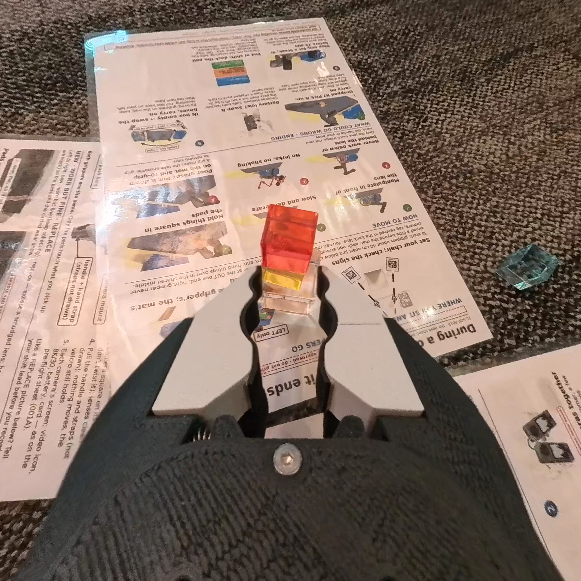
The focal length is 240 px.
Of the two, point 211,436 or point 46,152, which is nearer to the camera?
point 211,436

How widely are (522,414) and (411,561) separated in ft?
0.696

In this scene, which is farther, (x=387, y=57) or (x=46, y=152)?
(x=387, y=57)

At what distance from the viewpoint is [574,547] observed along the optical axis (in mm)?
155

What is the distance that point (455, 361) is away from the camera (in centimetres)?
19.0

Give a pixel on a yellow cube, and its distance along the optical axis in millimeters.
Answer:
(283,280), 141 millimeters

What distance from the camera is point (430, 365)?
0.075 m

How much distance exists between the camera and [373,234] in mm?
222

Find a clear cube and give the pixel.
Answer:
(287, 301)

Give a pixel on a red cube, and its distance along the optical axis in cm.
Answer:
[289, 242], 11.5 cm

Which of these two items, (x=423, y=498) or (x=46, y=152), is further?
(x=46, y=152)

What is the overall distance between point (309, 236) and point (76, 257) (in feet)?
0.650

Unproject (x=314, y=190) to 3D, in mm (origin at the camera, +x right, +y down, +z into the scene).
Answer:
(23, -96, 234)

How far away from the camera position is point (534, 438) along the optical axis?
0.174 metres

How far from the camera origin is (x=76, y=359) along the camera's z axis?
0.172 meters

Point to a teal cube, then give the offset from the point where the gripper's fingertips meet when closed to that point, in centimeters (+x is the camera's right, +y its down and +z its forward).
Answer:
(528,270), offset (19.4, -0.3, 4.5)

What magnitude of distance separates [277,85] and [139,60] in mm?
157

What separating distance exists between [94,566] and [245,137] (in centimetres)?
29.0

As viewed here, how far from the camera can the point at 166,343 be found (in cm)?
8.3

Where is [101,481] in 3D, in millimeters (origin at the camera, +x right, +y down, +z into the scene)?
(-39, 40, 51)

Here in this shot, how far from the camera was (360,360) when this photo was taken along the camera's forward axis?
0.077m

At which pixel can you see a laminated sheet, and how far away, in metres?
(220, 126), 0.252 metres
